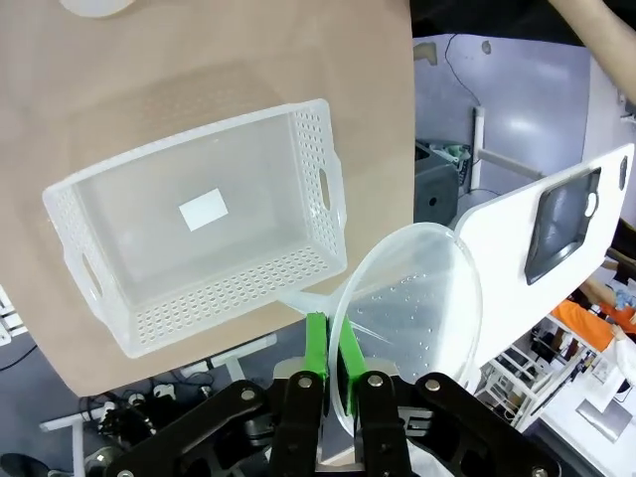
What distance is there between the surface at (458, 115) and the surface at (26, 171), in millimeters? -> 1828 millimeters or so.
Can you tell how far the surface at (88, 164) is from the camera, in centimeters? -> I'd estimate 31.8 centimeters.
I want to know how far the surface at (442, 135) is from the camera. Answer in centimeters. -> 168.3 centimeters, roughly.
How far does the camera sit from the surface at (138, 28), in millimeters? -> Roughly 282 millimeters.
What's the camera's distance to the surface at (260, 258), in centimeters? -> Roughly 47.5 centimeters from the viewpoint.
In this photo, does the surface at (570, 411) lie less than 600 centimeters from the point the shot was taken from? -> Yes.
